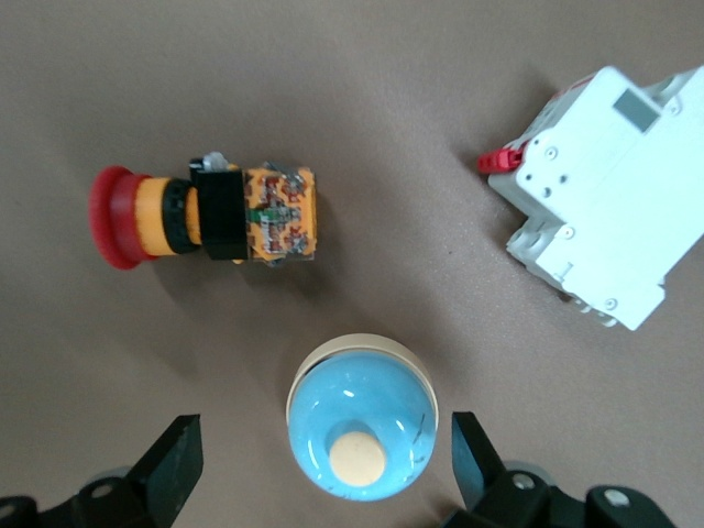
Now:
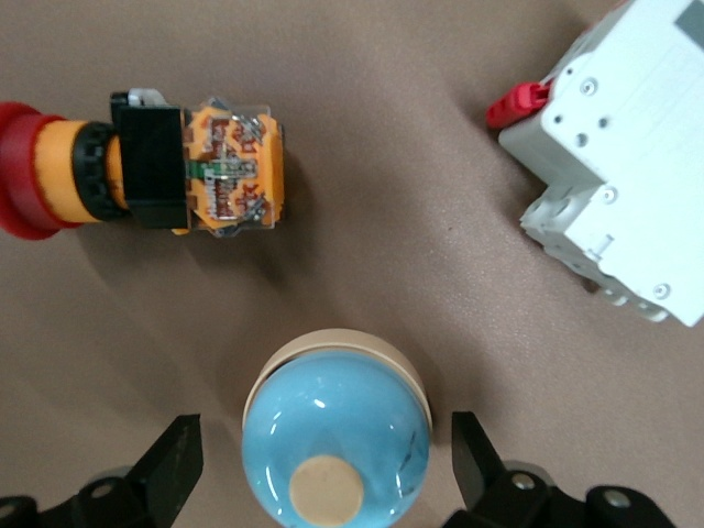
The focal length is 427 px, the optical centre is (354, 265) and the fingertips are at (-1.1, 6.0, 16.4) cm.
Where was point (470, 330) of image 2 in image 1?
[467, 333]
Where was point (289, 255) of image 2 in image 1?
[322, 276]
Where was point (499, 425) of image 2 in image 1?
[493, 409]
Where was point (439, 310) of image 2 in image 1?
[442, 317]
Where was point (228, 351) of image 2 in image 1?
[272, 352]
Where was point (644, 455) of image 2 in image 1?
[611, 433]
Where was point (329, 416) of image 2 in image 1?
[357, 403]
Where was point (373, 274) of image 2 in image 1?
[388, 289]
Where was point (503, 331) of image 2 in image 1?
[494, 333]
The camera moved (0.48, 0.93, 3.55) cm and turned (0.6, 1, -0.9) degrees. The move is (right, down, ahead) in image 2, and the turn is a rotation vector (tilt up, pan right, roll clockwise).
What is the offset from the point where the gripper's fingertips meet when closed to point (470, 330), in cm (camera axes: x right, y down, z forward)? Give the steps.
Match in image 1: (467, 333)
Lens distortion: small
Corrected for the turn = (467, 333) rotated by (-0.6, -1, 0.9) degrees = (458, 339)
Shift in x = 458 - 470 = -12 px
Pixels from centre = 458 - 354 = 104 px
Depth = (focal length × move right - pixels from centre × move ahead) / shift = (427 × 0.48 - 104 × 3.55) / (-12) = (204.96 - 369.2) / (-12) = -164.24 / (-12) = 13.7 cm
Right of the camera = (x - centre x) × depth / focal length = (470 - 354) × 13.7 / 427 = 3.7 cm
Down from the camera = (y - centre y) × depth / focal length = (330 - 265) × 13.7 / 427 = 2.1 cm
Offset = (right, down, depth) - fingertips = (3.7, 2.1, 13.7) - (-1.1, 6.0, 16.4) = (4.8, -3.9, -2.7) cm
Between the fingers? no
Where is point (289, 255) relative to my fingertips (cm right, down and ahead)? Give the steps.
Match in image 1: (322, 276)
Lens distortion: small
Corrected for the turn = (322, 276) rotated by (-0.6, -1, 0.9) degrees = (314, 280)
Shift in x = 314 - 289 = 25 px
Pixels from centre = 314 - 354 = -40 px
Depth = (focal length × move right - pixels from centre × move ahead) / shift = (427 × 0.48 - (-40) × 3.55) / 25 = (204.96 - (-142)) / 25 = 346.96 / 25 = 13.9 cm
Right of the camera = (x - centre x) × depth / focal length = (289 - 354) × 13.9 / 427 = -2.1 cm
Down from the camera = (y - centre y) × depth / focal length = (255 - 265) × 13.9 / 427 = -0.3 cm
Offset = (right, down, depth) - fingertips = (-2.1, -0.3, 13.9) - (-1.1, 6.0, 16.4) = (-1.0, -6.3, -2.5) cm
Between the fingers? no
